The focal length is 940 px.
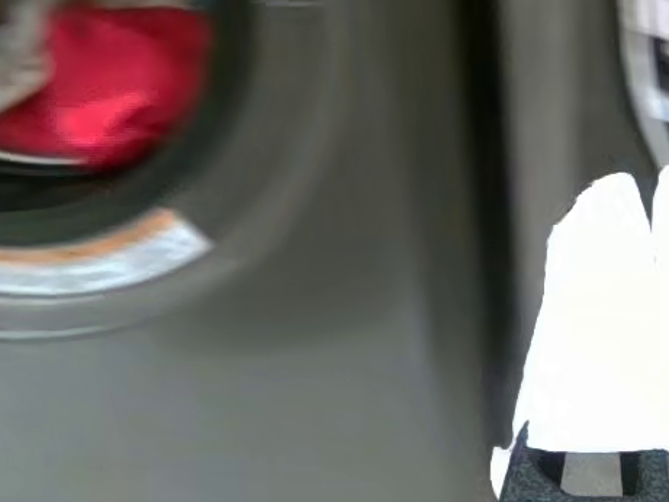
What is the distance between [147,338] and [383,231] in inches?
8.24

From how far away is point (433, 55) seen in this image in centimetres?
56.3

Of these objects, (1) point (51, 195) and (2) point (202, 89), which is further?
(1) point (51, 195)

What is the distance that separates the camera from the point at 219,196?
0.680m

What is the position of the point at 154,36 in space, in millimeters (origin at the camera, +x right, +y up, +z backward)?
(-132, 163, -767)

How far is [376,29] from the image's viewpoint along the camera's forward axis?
1.785 feet

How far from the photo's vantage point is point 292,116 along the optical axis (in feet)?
2.060

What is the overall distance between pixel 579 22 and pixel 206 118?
0.262m

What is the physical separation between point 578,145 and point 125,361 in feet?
1.297

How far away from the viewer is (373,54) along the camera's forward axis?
555mm

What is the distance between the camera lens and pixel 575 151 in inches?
21.32

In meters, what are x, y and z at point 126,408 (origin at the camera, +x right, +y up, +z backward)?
(-0.157, -0.124, -0.802)

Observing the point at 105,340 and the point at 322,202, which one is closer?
the point at 322,202

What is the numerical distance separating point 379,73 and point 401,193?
88 millimetres

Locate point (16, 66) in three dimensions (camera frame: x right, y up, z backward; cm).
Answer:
(-25.7, 15.5, -87.2)

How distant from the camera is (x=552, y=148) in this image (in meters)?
0.552

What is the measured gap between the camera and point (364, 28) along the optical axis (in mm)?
545

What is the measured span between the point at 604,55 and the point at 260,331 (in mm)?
340

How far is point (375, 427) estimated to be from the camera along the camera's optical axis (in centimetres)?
77.1

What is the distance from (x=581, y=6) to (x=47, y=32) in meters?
0.518

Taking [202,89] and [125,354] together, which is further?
[125,354]
